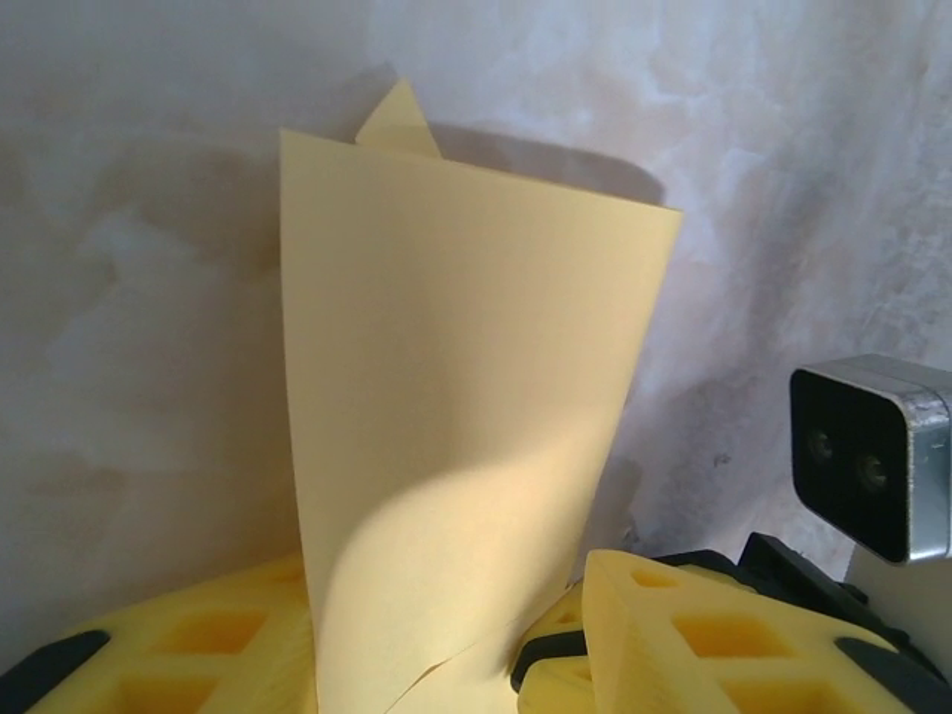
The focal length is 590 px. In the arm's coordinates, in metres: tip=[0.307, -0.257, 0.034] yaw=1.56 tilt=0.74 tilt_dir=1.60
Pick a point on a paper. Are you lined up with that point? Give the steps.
Paper: at (461, 482)
Where the gripper would land if lowered vertically: (437, 547)
Error right in the picture ≈ 0.005 m
Error up in the picture ≈ 0.012 m
Picture right, in the arm's axes = (cos(yaw), sin(yaw)) = (cos(1.56), sin(1.56)) = (0.011, 1.000)
Picture up, in the arm's axes = (-sin(yaw), cos(yaw)) = (-1.000, 0.011)
Move = error right × picture right + error up × picture up = 0.005 × (0.011, 1.000) + 0.012 × (-1.000, 0.011) = (-0.012, 0.005) m
Goal = tip + move = (0.307, -0.257) + (-0.012, 0.005) = (0.295, -0.252) m
Distance to move = √((-0.012)² + 0.005²) = 0.013 m
Lined up (within 0.02 m)? 0.013 < 0.02, so yes
